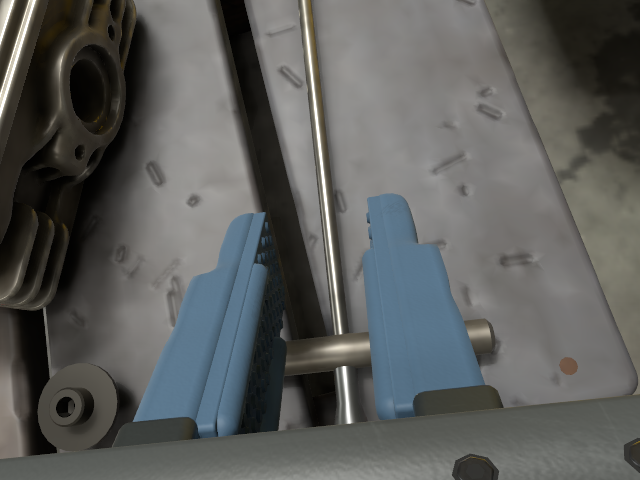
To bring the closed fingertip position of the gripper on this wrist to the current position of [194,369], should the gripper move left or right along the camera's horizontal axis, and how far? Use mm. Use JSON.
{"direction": "left", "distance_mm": 23}

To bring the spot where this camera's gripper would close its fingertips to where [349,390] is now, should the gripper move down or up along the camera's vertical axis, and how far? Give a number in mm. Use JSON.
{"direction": "down", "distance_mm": 45}

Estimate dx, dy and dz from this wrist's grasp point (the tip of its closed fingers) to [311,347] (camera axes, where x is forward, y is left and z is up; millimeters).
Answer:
(19, 4, -32)

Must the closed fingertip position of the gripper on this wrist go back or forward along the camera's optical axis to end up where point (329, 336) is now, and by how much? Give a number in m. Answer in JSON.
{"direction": "forward", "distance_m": 0.023}

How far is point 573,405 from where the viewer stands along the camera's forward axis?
63mm

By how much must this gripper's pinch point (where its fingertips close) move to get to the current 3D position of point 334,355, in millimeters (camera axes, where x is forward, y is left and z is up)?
(17, -3, -35)

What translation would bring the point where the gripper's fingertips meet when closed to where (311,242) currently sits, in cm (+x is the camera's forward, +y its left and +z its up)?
(4.1, 0.4, 0.1)

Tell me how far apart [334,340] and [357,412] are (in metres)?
0.023

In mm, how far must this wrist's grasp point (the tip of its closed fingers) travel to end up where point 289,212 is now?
250

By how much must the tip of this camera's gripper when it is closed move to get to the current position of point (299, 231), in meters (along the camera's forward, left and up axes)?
(0.243, 0.016, 0.008)

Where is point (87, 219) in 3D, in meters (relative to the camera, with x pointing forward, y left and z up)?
(0.208, 0.090, 0.008)

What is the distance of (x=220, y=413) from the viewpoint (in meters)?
0.086

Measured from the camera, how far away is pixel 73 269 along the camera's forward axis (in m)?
0.204

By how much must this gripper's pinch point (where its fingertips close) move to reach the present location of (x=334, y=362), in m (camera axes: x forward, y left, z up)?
(0.018, -0.003, -0.037)

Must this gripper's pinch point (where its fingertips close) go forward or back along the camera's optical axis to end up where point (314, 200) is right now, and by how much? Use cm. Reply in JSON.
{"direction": "forward", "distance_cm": 4.5}

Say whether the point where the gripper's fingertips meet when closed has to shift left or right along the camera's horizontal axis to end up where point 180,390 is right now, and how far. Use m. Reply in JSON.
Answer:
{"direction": "left", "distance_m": 0.024}

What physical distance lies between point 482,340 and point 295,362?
2.32 inches

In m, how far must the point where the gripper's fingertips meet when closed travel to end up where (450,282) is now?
0.054

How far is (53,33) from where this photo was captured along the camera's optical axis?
17.9 centimetres

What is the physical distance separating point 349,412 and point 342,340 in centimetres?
2.2
